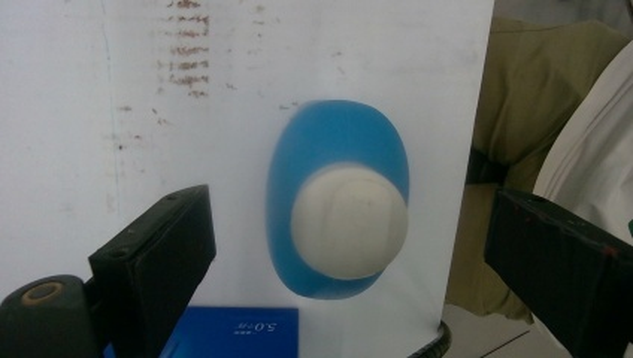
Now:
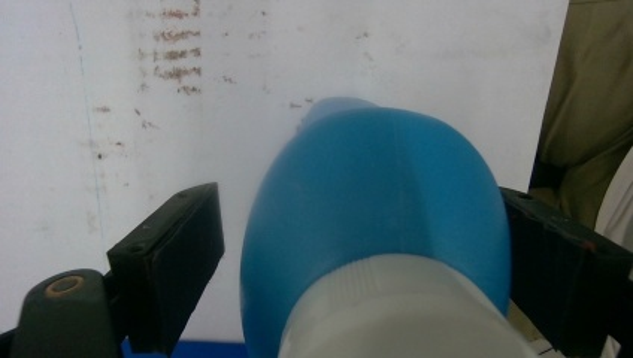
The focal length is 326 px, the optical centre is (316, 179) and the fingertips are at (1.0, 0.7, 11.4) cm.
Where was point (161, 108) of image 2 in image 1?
[175, 108]
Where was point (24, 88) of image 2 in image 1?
[59, 90]
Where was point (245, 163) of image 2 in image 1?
[242, 154]
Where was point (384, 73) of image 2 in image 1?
[353, 84]
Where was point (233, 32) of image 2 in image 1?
[235, 49]
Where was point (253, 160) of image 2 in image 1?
[249, 152]
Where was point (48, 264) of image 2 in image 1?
[70, 241]
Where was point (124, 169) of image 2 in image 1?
[141, 158]
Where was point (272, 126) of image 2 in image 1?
[265, 123]
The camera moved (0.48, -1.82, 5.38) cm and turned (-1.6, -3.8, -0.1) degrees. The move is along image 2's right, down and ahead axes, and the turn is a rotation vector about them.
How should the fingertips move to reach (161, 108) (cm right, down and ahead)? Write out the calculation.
Match in image 1: (175, 108)
Lens distortion: small
Without the rotation = (175, 108) rotated by (1.6, 3.8, 0.1) degrees = (199, 100)
Shift in x = 199 - 161 = 38 px
Pixels from centre = 199 - 316 = -117 px
Depth = (focal length * move right - pixels from centre * move ahead) / shift = (326 * 0.48 - (-117) * 5.38) / 38 = (156.48 - (-629.46)) / 38 = 785.94 / 38 = 20.7 cm
Right of the camera = (x - centre x) * depth / focal length = (161 - 316) * 20.7 / 326 = -9.8 cm
Down from the camera = (y - centre y) * depth / focal length = (108 - 179) * 20.7 / 326 = -4.5 cm
From the fingertips = (right, down, depth) - fingertips = (-9.8, -4.5, 20.7) - (1.0, 0.7, 11.4) = (-10.8, -5.2, 9.3) cm
Would closing now pinch that exact spot? no
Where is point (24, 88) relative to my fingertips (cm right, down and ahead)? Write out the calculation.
Match in image 1: (59, 90)
Lens distortion: small
Without the rotation = (59, 90) rotated by (1.6, 3.8, 0.1) degrees = (91, 84)
Shift in x = 91 - 24 = 67 px
Pixels from centre = 91 - 316 = -225 px
Depth = (focal length * move right - pixels from centre * move ahead) / shift = (326 * 0.48 - (-225) * 5.38) / 67 = (156.48 - (-1210.5)) / 67 = 1366.98 / 67 = 20.4 cm
Right of the camera ~ -18.5 cm
Down from the camera ~ -5.8 cm
From the fingertips = (right, down, depth) - fingertips = (-18.5, -5.8, 20.4) - (1.0, 0.7, 11.4) = (-19.5, -6.5, 9.0) cm
Would closing now pinch that exact spot? no
